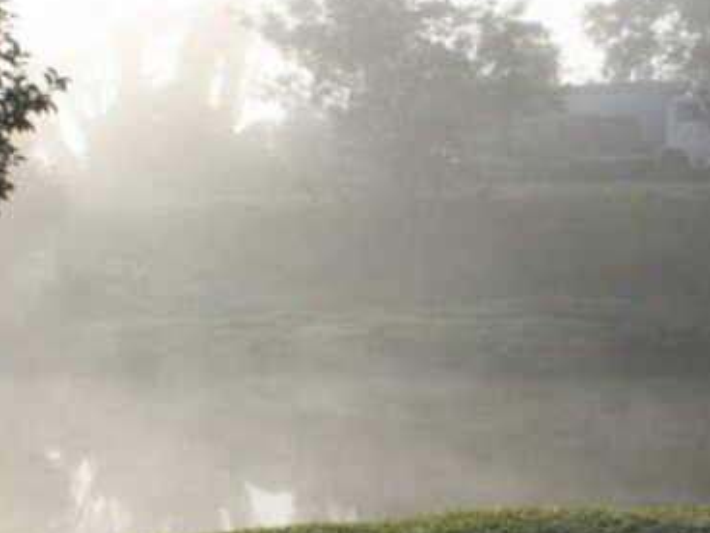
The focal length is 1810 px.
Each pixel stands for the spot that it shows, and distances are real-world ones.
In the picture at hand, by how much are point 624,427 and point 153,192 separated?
1522 inches

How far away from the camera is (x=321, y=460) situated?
848 inches

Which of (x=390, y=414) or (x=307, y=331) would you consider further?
(x=307, y=331)

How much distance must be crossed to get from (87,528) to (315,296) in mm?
27531

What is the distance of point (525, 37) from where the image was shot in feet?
156

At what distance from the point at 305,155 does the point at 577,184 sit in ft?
49.4

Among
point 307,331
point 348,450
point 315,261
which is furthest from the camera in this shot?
point 315,261

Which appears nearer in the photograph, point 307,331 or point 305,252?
point 307,331

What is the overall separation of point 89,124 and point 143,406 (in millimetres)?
34899

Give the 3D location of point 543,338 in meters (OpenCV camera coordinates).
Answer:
(3.67, 1.41, 35.18)

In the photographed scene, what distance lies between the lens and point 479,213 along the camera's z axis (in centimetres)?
4589

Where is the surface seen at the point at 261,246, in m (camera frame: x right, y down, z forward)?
(-2.49, -0.53, 48.71)

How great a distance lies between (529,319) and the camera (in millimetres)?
37196

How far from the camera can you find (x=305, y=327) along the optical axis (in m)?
38.3

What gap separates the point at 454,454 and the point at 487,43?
89.1ft

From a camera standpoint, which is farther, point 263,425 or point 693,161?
point 693,161

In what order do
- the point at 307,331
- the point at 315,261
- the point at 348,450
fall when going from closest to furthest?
the point at 348,450
the point at 307,331
the point at 315,261

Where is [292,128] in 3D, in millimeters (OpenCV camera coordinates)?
(-2163, -4788, 63454)

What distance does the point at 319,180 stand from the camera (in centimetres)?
5693

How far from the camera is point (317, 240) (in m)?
48.1

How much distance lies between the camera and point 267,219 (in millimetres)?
50335

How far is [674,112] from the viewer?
51.8 metres

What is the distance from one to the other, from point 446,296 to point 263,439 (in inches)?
767
